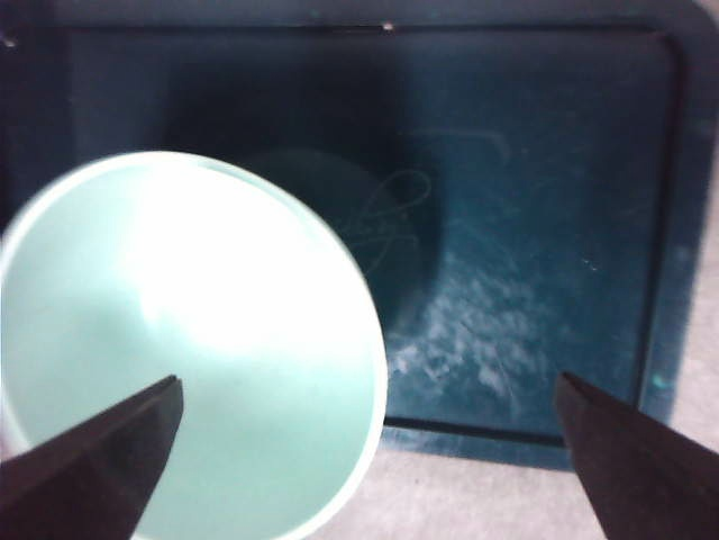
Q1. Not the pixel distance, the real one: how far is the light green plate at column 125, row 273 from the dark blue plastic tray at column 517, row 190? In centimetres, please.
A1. The light green plate at column 125, row 273 and the dark blue plastic tray at column 517, row 190 are 13.7 centimeters apart.

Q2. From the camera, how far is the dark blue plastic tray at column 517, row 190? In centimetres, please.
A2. The dark blue plastic tray at column 517, row 190 sits 17.3 centimeters from the camera.

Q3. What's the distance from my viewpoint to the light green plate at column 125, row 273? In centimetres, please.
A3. The z-distance from the camera to the light green plate at column 125, row 273 is 17.5 centimeters.

